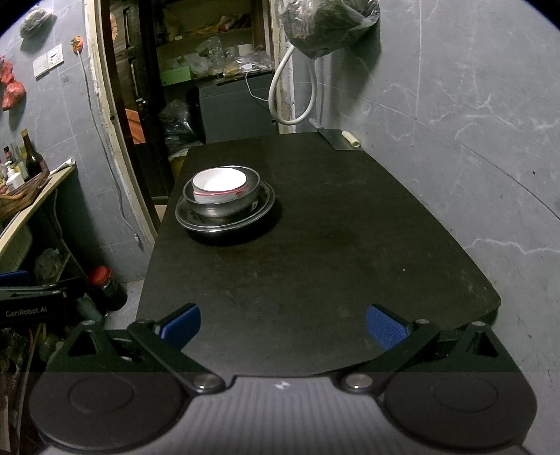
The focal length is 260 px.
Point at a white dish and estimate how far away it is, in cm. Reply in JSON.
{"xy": [216, 179], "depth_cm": 38.1}
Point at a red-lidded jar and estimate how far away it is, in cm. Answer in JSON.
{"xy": [102, 278], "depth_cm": 105.0}
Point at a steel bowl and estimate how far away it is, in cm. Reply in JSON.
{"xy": [216, 209], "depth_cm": 36.0}
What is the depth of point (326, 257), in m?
0.342
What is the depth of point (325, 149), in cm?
63.0
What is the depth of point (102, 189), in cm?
93.6
